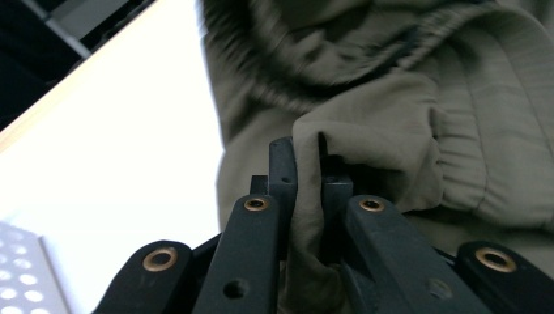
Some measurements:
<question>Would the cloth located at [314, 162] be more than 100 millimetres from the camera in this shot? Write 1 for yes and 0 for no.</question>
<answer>0</answer>
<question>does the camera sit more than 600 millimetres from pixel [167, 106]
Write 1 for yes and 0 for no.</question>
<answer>0</answer>
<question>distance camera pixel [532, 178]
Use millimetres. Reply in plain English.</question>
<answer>Around 101 millimetres.</answer>
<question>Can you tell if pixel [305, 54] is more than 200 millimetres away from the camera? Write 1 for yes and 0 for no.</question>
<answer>0</answer>
